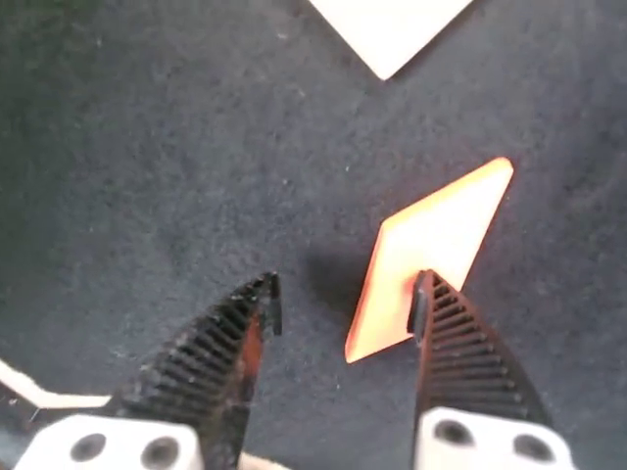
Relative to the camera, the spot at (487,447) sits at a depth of 0.07 m.
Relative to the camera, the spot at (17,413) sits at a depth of 0.17 m.
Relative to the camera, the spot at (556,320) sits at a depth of 0.14 m.
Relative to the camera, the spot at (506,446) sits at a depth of 0.07 m.
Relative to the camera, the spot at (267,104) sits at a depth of 0.11 m.
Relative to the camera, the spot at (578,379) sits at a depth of 0.15 m.
